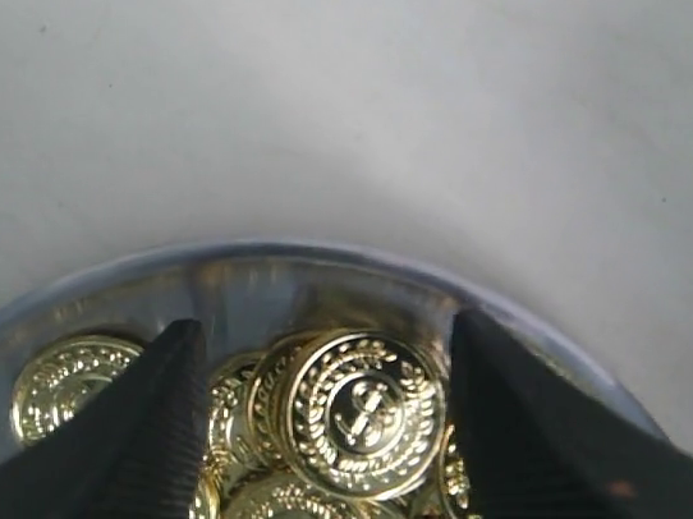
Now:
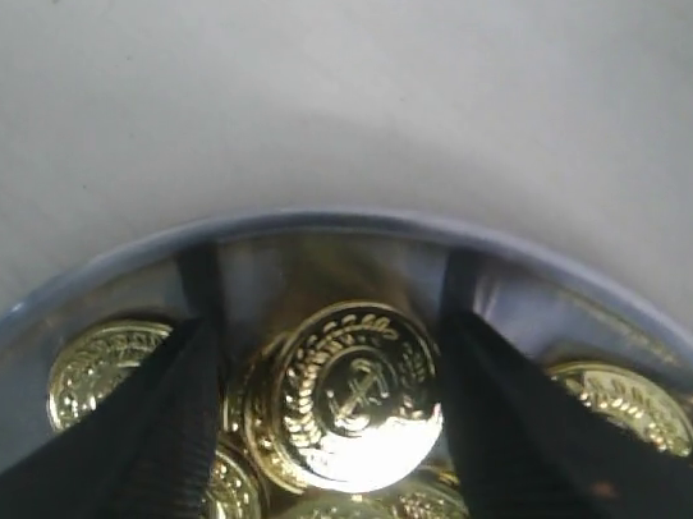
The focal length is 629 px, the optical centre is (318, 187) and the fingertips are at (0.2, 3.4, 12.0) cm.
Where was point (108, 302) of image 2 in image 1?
[77, 315]
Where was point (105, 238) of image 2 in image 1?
[79, 255]
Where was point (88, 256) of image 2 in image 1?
[63, 272]
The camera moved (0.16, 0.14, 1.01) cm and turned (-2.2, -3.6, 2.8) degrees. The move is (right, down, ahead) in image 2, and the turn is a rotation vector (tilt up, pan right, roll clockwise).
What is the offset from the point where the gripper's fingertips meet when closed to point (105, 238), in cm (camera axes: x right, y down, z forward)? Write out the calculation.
Match in image 1: (79, 255)
Lens distortion: small
Corrected for the turn = (79, 255) rotated by (2.2, 3.6, -2.8) degrees = (127, 240)
Disparity in x = 127 - 105 = 22 px
Pixels from centre = 127 - 318 = -191 px
Depth = (focal length * move right - pixels from centre * move ahead) / disparity = (629 * 0.16 - (-191) * 1.01) / 22 = (100.64 - (-192.91)) / 22 = 293.55 / 22 = 13.3 cm
Right of the camera = (x - centre x) * depth / focal length = (105 - 318) * 13.3 / 629 = -4.5 cm
Down from the camera = (y - centre y) * depth / focal length = (238 - 187) * 13.3 / 629 = 1.1 cm
From the fingertips = (right, down, depth) - fingertips = (-4.5, 1.1, 13.3) - (0.2, 3.4, 12.0) = (-4.7, -2.3, 1.3) cm
Would the fingertips close on that exact spot? no
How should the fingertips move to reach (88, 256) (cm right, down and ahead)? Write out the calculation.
Match in image 1: (63, 272)
Lens distortion: small
Corrected for the turn = (63, 272) rotated by (2.2, 3.6, -2.8) degrees = (113, 257)
Disparity in x = 113 - 88 = 25 px
Pixels from centre = 113 - 318 = -205 px
Depth = (focal length * move right - pixels from centre * move ahead) / disparity = (629 * 0.16 - (-205) * 1.01) / 25 = (100.64 - (-207.05)) / 25 = 307.69 / 25 = 12.3 cm
Right of the camera = (x - centre x) * depth / focal length = (88 - 318) * 12.3 / 629 = -4.5 cm
Down from the camera = (y - centre y) * depth / focal length = (256 - 187) * 12.3 / 629 = 1.3 cm
From the fingertips = (right, down, depth) - fingertips = (-4.5, 1.3, 12.3) - (0.2, 3.4, 12.0) = (-4.7, -2.1, 0.3) cm
Would the fingertips close on that exact spot? maybe
